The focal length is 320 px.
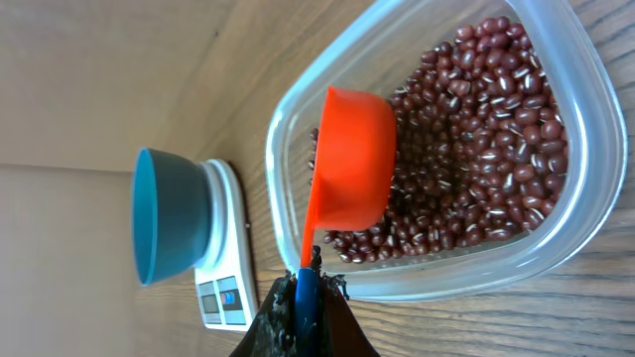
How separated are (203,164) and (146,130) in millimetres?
496

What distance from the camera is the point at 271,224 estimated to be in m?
0.346

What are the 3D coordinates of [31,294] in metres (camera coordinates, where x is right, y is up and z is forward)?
(-0.788, -0.326, 0.887)

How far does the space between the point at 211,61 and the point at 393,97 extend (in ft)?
1.412

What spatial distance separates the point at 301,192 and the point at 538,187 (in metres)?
0.125

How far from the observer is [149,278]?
0.348m

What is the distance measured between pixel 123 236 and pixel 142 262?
0.754 m

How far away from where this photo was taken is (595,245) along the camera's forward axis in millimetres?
133

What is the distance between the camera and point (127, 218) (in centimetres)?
107.9

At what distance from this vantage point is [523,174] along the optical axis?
0.118m

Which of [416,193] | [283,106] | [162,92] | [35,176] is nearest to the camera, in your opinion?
[416,193]

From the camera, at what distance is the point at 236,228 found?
1.226 feet

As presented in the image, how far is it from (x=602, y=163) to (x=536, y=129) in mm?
41

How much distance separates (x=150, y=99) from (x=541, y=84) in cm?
71.1

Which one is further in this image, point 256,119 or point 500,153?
point 256,119

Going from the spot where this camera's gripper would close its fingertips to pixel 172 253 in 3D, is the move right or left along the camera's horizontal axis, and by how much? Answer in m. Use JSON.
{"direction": "left", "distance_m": 0.153}

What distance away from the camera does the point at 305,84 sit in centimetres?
17.5

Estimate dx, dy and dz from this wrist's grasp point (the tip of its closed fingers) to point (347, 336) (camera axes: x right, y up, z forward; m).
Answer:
(0.006, 0.005, -0.034)

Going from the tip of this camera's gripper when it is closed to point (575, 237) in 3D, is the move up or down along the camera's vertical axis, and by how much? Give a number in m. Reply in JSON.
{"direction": "up", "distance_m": 0.019}

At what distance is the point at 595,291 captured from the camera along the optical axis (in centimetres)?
13.2

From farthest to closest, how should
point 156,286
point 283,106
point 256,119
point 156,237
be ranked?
point 156,286 > point 256,119 > point 156,237 > point 283,106

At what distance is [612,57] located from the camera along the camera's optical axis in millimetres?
129

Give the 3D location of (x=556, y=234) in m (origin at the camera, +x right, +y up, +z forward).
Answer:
(0.064, -0.015, 0.085)

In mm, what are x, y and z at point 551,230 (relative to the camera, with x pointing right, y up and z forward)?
(64, -15, 86)

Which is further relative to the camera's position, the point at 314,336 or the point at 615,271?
the point at 615,271

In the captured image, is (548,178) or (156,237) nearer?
(548,178)

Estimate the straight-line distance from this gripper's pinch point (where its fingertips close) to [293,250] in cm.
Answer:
9.0
